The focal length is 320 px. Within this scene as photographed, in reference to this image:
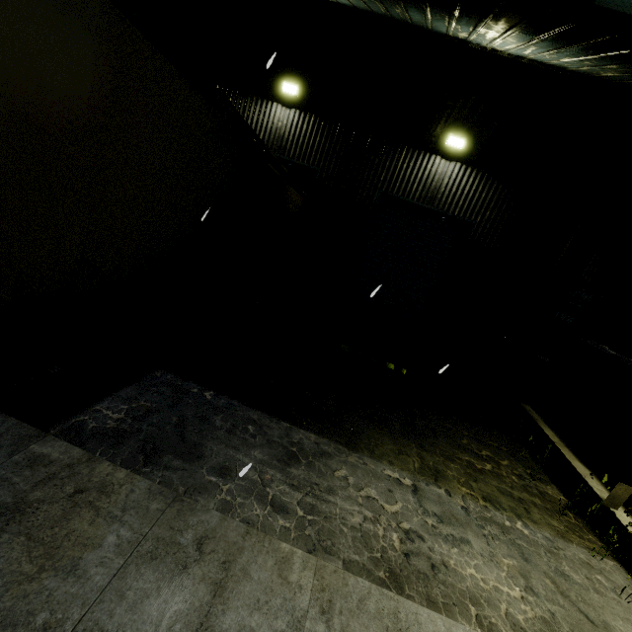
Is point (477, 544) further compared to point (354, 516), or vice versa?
point (477, 544)

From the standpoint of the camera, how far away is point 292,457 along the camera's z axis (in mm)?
4281

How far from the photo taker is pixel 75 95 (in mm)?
2463

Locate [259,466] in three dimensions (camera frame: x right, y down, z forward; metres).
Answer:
(-0.71, 1.87, 3.92)

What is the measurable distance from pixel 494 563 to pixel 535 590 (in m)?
0.45

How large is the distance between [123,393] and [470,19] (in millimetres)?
7848

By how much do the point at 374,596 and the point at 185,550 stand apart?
146cm

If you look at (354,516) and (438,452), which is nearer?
(354,516)

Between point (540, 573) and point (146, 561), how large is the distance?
4506 mm

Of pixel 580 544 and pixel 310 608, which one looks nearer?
pixel 310 608

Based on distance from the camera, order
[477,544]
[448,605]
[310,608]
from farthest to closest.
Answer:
[477,544]
[448,605]
[310,608]

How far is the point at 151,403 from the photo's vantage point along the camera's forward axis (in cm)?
434

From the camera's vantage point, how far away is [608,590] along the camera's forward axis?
3.98 meters

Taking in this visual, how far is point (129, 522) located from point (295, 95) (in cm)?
1069

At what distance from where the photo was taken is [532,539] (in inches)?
173

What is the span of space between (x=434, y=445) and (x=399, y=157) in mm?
7875

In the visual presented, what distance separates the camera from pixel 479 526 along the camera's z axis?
4.26 meters

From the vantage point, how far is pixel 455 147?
8.91 meters

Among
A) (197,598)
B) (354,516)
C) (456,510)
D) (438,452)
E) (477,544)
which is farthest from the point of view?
(438,452)

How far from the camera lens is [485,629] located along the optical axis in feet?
9.74

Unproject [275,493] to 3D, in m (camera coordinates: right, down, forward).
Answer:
(-0.47, 2.03, 3.62)

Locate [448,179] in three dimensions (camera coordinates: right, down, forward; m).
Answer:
(3.87, -3.99, 9.21)

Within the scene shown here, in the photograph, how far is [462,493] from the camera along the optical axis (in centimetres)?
484
